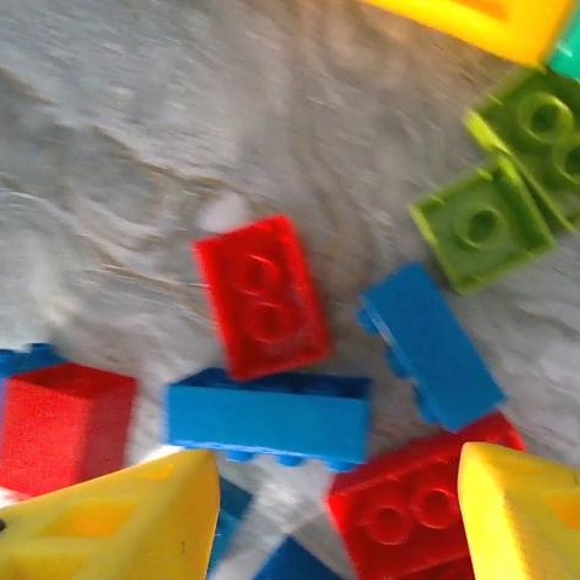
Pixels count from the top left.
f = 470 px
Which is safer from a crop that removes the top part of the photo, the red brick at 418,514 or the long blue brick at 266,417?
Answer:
the red brick
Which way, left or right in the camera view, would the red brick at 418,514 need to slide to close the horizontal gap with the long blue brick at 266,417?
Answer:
left
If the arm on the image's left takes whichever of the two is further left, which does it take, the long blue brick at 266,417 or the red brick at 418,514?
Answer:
the long blue brick
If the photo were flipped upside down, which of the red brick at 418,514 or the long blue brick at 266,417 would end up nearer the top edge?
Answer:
the red brick
